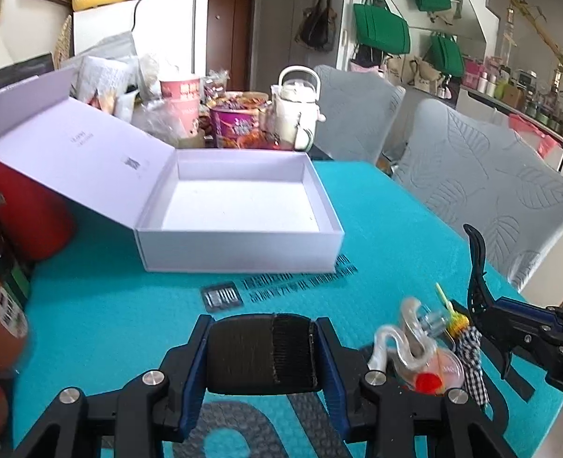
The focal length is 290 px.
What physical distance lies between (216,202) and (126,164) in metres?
0.147

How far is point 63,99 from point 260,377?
1.614 ft

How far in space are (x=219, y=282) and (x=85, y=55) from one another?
2.027 feet

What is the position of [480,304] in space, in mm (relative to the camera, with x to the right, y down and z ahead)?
(136, 48, 155)

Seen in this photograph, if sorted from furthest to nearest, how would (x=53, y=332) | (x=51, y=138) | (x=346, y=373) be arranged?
(x=51, y=138), (x=53, y=332), (x=346, y=373)

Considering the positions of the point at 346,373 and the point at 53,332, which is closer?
the point at 346,373

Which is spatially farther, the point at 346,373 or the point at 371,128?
the point at 371,128

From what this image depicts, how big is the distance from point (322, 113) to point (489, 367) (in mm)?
944

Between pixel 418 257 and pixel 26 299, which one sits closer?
pixel 26 299

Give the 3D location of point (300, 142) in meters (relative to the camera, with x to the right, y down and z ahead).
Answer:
(0.045, -0.202, 0.650)

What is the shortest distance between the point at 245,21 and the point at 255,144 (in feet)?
12.068

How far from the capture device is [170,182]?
0.410m

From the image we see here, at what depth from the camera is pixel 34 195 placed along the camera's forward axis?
247 millimetres

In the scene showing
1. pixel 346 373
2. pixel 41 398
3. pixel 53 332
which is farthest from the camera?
pixel 53 332

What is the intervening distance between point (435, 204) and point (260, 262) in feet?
1.509

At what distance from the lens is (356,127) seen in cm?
84.5

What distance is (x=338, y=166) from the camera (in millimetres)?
568

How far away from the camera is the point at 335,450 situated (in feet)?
0.557

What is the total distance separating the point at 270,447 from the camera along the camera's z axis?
169mm

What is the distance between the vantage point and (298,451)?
0.168m

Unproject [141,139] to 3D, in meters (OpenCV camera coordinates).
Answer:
(-0.211, -0.140, 0.390)

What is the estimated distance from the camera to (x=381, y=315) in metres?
0.287

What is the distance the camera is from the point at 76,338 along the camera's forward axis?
0.699ft
